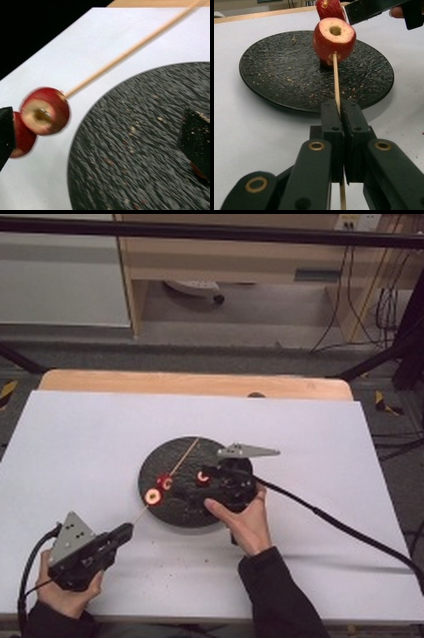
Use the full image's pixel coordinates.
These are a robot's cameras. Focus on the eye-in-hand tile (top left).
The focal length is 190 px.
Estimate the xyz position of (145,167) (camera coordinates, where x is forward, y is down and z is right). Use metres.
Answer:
(0.174, 0.056, 0.035)

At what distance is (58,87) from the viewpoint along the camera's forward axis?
324 millimetres

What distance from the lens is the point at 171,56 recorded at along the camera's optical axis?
0.277 meters

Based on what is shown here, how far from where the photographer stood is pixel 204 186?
0.150 meters

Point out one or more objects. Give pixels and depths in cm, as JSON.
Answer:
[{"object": "plate", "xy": [161, 131], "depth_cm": 19.2}]

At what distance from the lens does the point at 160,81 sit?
8.81 inches

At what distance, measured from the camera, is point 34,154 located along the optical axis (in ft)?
0.785

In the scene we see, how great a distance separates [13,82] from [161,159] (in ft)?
1.158

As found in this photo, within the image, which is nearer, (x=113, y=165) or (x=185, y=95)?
(x=113, y=165)

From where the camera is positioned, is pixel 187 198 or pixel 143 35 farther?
pixel 143 35

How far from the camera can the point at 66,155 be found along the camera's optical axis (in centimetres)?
22.2

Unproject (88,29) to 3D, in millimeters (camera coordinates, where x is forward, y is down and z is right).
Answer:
(444, -178, -39)

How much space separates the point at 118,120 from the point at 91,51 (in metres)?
0.202

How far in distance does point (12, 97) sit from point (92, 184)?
0.267m

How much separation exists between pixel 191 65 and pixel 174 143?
3.65 inches

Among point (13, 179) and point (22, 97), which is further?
point (22, 97)

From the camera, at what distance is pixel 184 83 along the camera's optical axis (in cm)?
21.3

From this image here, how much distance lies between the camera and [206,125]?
84mm
